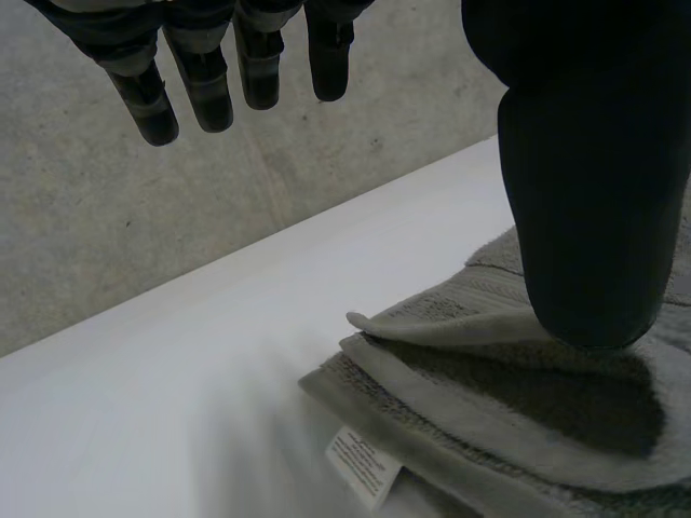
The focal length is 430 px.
[INFO] point x=366, y=173 distance to camera: 75cm
[INFO] point x=57, y=104 distance from viewpoint: 53cm
[INFO] camera-to-point x=465, y=137 distance: 83cm
[INFO] point x=254, y=229 camera depth: 68cm
[INFO] point x=132, y=288 distance from viewpoint: 61cm
[INFO] point x=234, y=146 camera range: 64cm
[INFO] point x=173, y=269 observed depth: 63cm
[INFO] point x=366, y=173 distance from point x=57, y=104: 46cm
